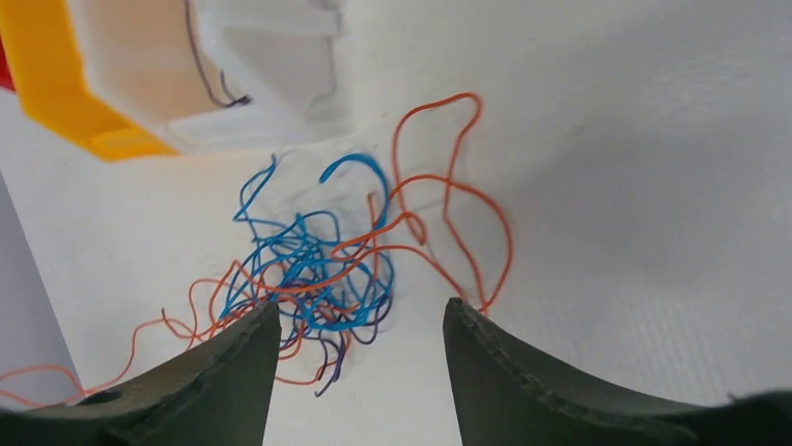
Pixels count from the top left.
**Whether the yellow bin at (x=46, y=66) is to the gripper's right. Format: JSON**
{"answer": false}

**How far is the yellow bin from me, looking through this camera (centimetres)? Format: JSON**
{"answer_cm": 32.3}

